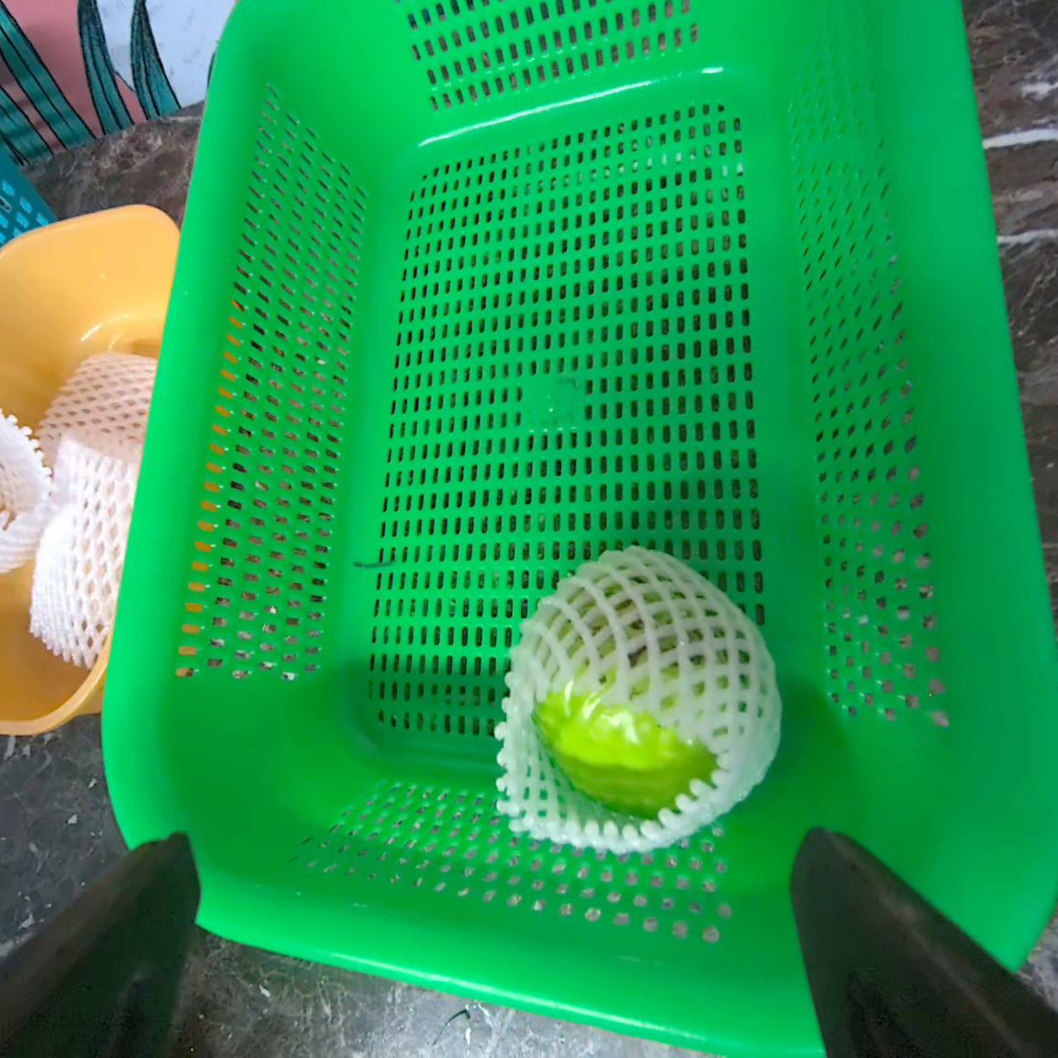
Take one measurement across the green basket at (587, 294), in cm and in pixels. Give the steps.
Physical size ≈ 26.3 cm
Edges: (136, 502), (1031, 502)
Size in pixels = 1031 - 136 = 895 px
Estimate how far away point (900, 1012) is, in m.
0.07
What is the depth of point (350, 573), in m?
0.30
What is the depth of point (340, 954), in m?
0.17
